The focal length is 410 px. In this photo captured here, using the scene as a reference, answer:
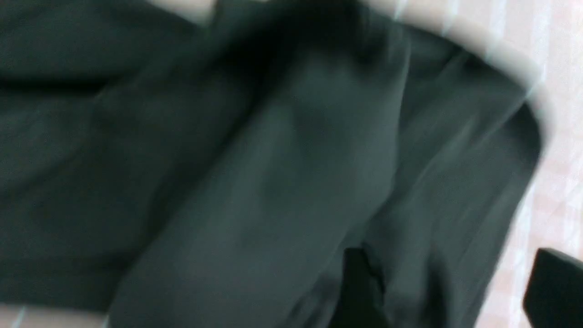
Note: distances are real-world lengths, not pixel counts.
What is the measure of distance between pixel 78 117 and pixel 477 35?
0.336 meters

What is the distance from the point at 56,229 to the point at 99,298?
0.166 feet

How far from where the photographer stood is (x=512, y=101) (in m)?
0.361

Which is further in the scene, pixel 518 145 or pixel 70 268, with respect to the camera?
pixel 518 145

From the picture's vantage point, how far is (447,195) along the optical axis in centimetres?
33.5

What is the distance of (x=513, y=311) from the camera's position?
1.065 ft

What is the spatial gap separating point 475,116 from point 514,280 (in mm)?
136

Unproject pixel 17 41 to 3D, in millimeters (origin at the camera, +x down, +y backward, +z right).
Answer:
(-79, -251, -171)

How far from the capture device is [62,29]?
260mm

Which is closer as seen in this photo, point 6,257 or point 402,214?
point 6,257

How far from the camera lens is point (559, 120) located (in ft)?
1.240

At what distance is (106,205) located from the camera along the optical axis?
26.6cm

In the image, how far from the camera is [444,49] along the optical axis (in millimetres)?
359

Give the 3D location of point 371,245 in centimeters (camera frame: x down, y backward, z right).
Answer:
(5.5, -30.7, 5.3)

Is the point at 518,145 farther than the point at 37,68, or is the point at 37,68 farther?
the point at 518,145

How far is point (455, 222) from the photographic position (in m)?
0.330

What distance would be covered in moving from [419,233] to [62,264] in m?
0.245

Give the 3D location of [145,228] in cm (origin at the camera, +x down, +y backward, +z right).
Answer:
(3.6, -26.5, -9.9)

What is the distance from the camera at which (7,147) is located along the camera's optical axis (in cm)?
25.2

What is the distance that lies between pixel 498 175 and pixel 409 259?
112mm

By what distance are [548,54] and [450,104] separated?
13.3 cm
